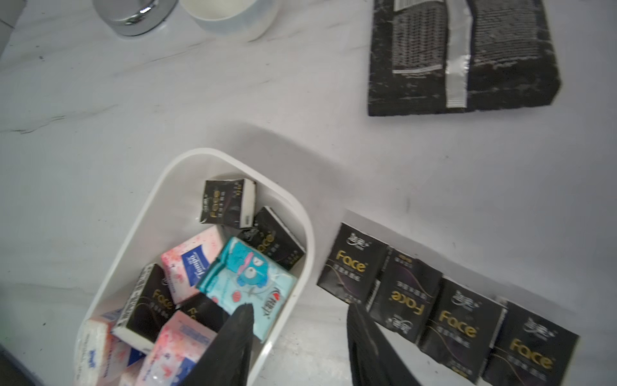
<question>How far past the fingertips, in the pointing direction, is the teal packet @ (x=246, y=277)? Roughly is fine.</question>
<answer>3 in</answer>
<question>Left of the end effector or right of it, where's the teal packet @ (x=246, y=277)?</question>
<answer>Left</answer>
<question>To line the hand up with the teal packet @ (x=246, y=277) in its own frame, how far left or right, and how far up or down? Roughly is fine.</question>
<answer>Left 2 in / down 2 in</answer>
